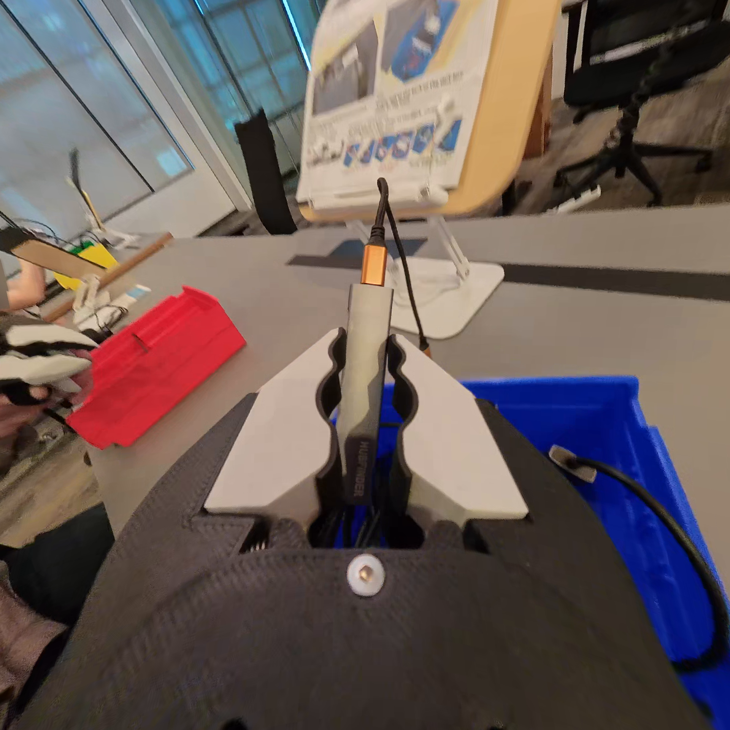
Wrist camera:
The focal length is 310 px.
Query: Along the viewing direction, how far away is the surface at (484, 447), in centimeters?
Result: The camera is 7.7 centimeters from the surface at (484, 447).
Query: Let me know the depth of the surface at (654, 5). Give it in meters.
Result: 1.274 meters or so.
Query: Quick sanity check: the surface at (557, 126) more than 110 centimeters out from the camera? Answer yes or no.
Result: Yes
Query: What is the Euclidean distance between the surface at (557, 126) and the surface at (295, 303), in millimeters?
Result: Around 3112 millimeters, point to point.
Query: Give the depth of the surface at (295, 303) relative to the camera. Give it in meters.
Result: About 0.648 meters from the camera.
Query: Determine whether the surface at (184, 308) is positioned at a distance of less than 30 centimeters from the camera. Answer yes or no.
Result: No
